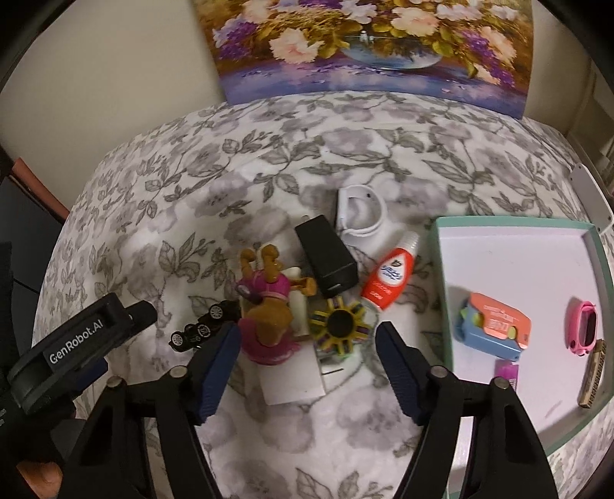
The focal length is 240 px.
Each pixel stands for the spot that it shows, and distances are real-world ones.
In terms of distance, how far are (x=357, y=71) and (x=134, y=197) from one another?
42.9 cm

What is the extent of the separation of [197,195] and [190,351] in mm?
177

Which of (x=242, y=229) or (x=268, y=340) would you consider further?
(x=242, y=229)

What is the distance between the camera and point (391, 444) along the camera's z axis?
0.431 ft

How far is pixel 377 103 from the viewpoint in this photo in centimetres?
29.1

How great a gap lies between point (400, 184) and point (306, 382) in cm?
19.9

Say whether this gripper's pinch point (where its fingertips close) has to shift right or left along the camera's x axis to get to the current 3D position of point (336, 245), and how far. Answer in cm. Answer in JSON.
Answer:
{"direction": "right", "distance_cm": 2.1}

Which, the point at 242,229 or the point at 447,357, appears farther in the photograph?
the point at 242,229

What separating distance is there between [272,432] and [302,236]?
15.7 cm

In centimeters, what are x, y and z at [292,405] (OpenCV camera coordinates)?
(-1.0, 11.0, 15.8)

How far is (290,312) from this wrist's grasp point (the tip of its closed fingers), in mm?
19

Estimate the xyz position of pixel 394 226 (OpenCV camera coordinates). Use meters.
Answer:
(0.081, -0.034, 0.204)

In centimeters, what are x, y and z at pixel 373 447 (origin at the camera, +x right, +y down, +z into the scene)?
(5.2, 13.9, 13.3)

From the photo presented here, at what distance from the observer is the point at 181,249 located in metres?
0.239

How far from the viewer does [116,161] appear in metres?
0.412

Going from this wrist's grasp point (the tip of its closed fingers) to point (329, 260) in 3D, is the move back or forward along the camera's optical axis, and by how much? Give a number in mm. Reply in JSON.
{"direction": "forward", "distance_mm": 30}

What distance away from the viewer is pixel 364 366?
0.533 ft

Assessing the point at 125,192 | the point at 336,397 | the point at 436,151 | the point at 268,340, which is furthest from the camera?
the point at 125,192

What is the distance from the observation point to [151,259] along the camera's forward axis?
0.242 meters

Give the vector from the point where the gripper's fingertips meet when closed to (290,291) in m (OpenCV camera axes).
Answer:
(-0.012, -0.017, 0.034)

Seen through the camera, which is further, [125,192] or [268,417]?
[125,192]

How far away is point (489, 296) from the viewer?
144mm

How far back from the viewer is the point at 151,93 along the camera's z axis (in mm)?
362

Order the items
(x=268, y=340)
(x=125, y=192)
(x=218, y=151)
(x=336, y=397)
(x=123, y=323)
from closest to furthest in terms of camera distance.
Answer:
(x=123, y=323)
(x=268, y=340)
(x=336, y=397)
(x=218, y=151)
(x=125, y=192)

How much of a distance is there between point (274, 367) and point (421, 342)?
0.112 m

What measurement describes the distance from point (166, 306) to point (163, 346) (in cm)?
4.2

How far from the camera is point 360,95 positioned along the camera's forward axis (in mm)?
307
